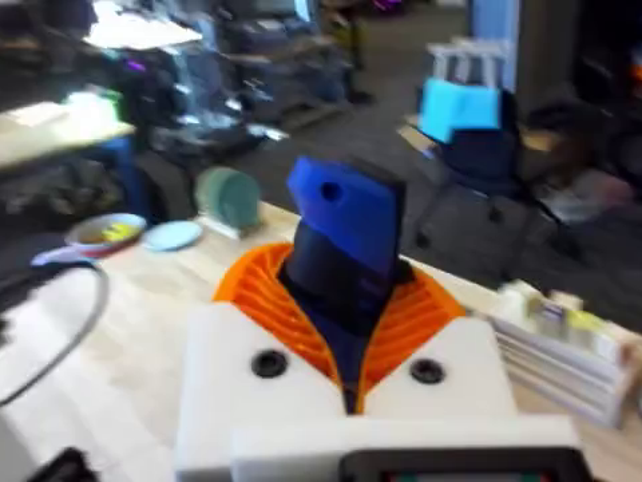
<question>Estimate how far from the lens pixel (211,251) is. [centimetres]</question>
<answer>Somewhere near 97.2 centimetres.</answer>
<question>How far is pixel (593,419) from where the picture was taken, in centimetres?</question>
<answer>53.7 centimetres, roughly.</answer>
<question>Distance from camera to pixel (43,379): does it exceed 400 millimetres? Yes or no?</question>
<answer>yes</answer>
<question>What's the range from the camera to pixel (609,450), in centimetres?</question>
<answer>Roughly 50.4 centimetres from the viewpoint.</answer>
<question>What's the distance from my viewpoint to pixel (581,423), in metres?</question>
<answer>0.534 metres.</answer>
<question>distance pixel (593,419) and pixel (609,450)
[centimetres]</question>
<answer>It's about 3.8 centimetres.</answer>
